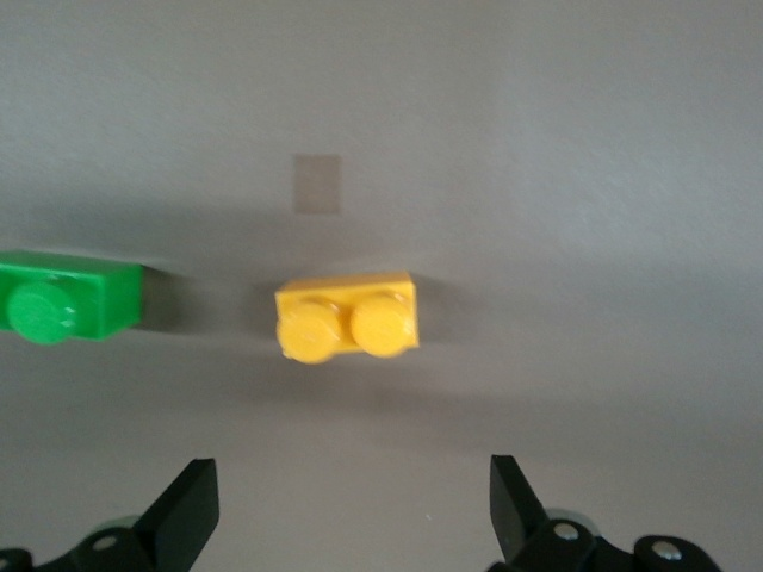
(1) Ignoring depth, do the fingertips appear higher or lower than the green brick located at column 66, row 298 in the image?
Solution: In the image, the fingertips appear lower than the green brick located at column 66, row 298.
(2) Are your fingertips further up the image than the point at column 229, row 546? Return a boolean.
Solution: True.
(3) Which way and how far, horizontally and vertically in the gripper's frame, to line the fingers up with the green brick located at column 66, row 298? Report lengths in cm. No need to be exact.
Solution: The alignment correction needed for the green brick located at column 66, row 298 in the gripper's own frame is 12 centimeters left and 6 centimeters up.
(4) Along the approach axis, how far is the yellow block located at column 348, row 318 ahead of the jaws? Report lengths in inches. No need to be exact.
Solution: The yellow block located at column 348, row 318 is 2 inches ahead.
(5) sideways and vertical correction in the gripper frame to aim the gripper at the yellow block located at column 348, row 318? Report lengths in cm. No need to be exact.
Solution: Move the gripper 1 centimeter left and 5 centimeters up.
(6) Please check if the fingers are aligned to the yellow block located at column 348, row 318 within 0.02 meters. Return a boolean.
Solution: false
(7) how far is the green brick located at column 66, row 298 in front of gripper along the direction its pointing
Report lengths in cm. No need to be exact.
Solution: 3 centimeters from the fingertips.
